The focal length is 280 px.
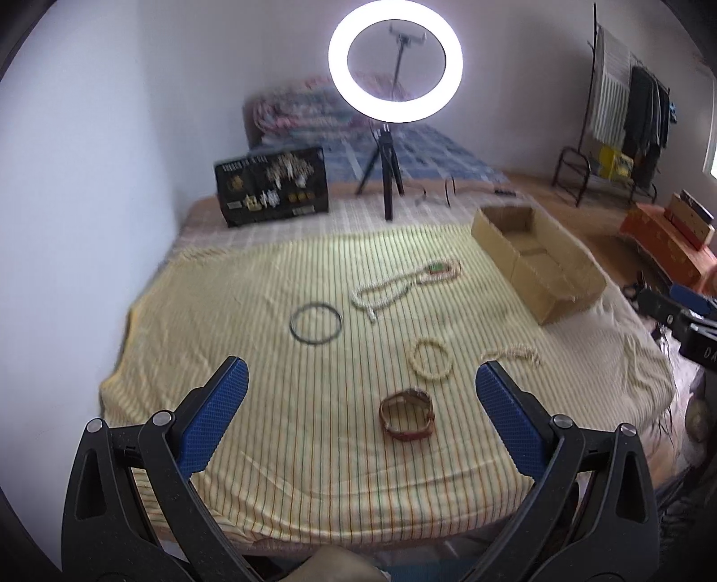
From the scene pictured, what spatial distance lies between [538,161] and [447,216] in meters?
1.964

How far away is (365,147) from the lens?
1.057m

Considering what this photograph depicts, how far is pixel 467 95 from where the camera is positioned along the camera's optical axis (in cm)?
144.7

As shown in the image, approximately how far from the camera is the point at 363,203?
0.628 m

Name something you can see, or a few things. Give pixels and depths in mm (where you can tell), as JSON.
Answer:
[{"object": "brown leather bracelet", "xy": [408, 415]}, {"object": "striped bed cloth", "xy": [269, 425], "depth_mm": 265}]

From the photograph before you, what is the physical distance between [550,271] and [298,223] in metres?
0.523

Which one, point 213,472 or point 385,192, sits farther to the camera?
point 385,192

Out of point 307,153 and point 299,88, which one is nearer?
point 307,153

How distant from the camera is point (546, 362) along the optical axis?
0.311 meters

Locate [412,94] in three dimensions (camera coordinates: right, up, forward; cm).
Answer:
(10.6, 37.7, 45.3)

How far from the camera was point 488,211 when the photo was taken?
19.85 inches

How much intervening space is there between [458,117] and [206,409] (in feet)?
6.681

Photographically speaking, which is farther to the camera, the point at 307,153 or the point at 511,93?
the point at 511,93

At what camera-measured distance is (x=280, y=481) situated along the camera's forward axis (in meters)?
0.218

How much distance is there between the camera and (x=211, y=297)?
0.397m

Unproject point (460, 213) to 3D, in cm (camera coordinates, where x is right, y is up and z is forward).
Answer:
(23.6, 16.2, 60.3)

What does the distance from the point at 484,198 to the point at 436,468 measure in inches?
26.38

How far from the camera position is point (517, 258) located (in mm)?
388
